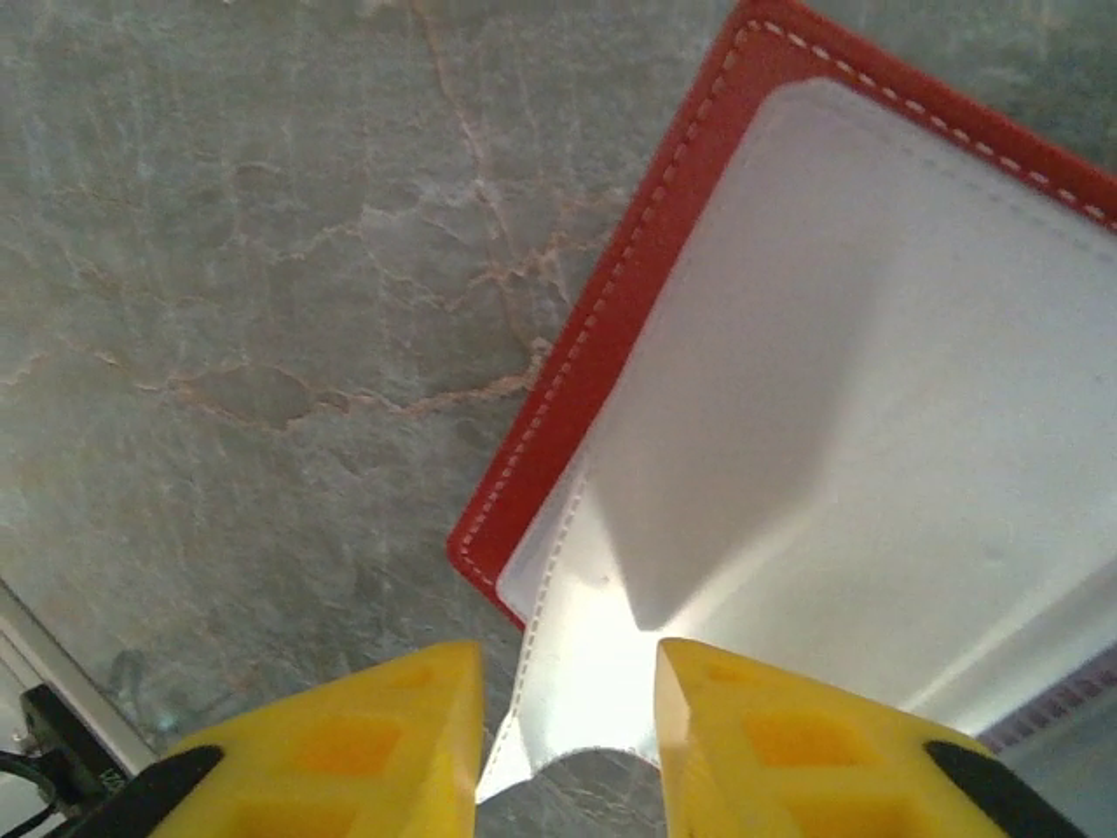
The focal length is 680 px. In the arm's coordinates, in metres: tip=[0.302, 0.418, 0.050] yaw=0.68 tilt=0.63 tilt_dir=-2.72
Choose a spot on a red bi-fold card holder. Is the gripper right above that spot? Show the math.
Red bi-fold card holder: pixel (812, 440)
Going straight down, the gripper lands at: (617, 624)
Gap right in the picture ≈ 0.025 m
Gap up in the picture ≈ 0.034 m
Picture right, in the arm's axes = (cos(yaw), sin(yaw)) = (cos(0.68), sin(0.68)) = (0.778, 0.629)
Picture up, in the arm's axes = (-sin(yaw), cos(yaw)) = (-0.629, 0.778)
Move = gap right × picture right + gap up × picture up = 0.025 × (0.778, 0.629) + 0.034 × (-0.629, 0.778) = (-0.002, 0.042) m
New position = tip + move = (0.302, 0.418) + (-0.002, 0.042) = (0.300, 0.460) m
Length of the move = √((-0.002)² + 0.042²) = 0.042 m
Lined up (within 0.02 m)? 0.042 ≥ 0.02, so no
